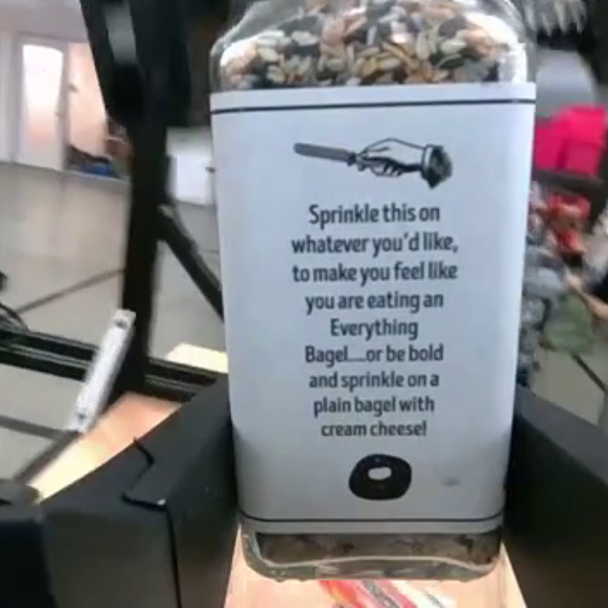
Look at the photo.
how long is the white printed label at pixel (376, 174)
(in centimeters)
Answer:
6.4 cm.
width of the white printed label at pixel (376, 174)? (in centimeters)
Answer:
4.1 cm.
